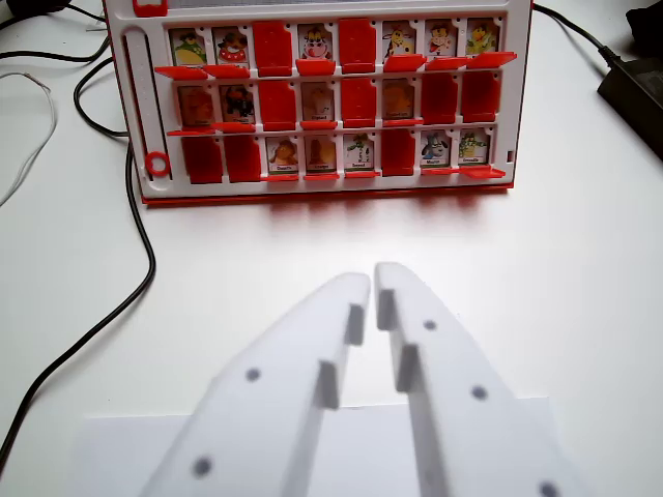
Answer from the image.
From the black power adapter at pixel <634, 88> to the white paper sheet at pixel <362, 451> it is 389 millimetres.
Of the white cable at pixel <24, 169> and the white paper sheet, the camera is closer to the white paper sheet.
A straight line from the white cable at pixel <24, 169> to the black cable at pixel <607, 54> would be 579 millimetres long.
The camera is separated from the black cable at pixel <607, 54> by 364 millimetres.
